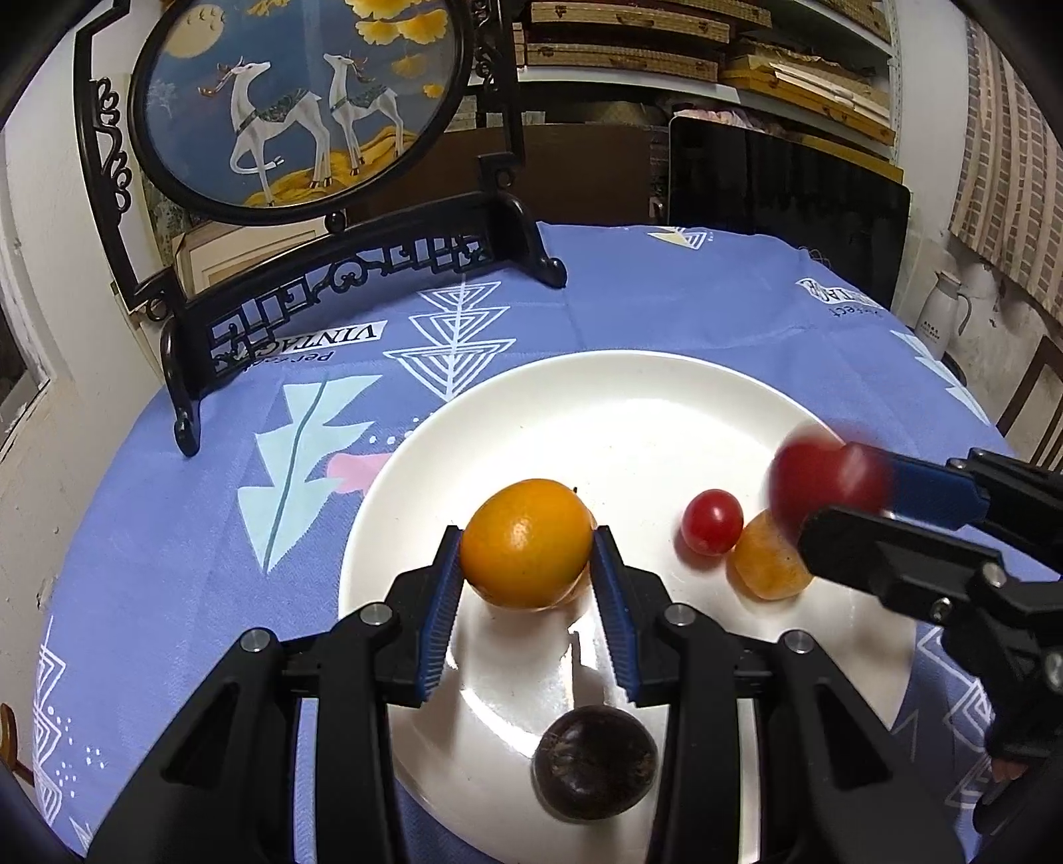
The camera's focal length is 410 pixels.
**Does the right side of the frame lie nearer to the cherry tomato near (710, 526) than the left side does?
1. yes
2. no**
1

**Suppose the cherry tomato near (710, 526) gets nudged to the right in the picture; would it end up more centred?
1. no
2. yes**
1

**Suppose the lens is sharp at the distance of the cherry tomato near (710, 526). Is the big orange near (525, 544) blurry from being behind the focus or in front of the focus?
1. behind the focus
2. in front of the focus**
2

